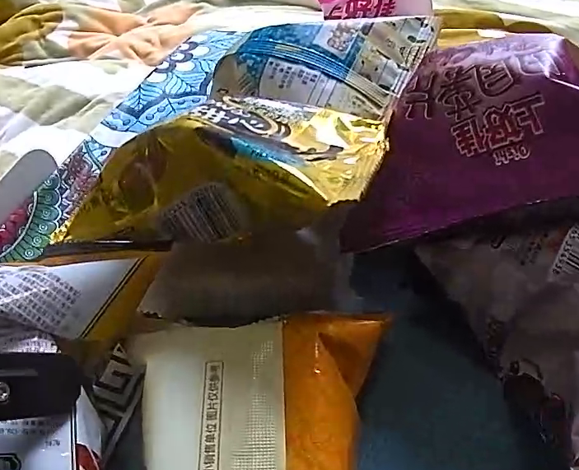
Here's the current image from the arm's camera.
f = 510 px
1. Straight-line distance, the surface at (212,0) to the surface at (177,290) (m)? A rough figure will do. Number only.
0.87
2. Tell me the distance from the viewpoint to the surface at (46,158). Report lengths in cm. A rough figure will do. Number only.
26
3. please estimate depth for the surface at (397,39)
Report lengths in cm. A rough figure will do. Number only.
22
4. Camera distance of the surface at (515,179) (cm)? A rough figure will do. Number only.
16
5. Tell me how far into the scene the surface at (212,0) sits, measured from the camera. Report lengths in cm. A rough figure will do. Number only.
90
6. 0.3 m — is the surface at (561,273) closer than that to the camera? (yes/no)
Yes.
